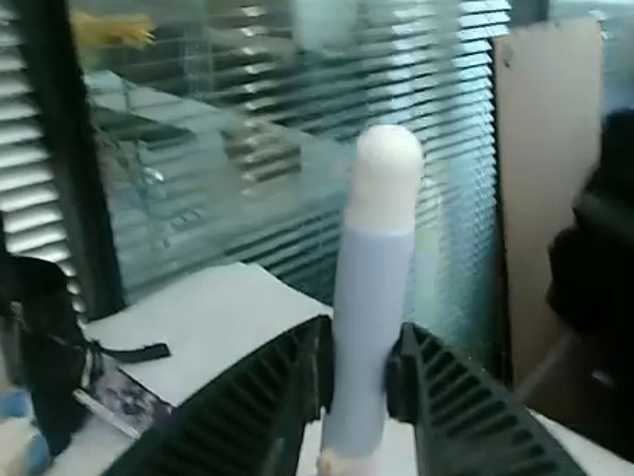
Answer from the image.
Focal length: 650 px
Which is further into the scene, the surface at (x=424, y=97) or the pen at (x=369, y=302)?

surface at (x=424, y=97)

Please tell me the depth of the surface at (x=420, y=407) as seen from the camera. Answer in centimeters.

11.1

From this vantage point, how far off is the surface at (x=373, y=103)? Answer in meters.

1.031

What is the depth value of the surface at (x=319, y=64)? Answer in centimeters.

94.5

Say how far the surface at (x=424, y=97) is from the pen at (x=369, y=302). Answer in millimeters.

1025

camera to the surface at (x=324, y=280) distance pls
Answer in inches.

41.2

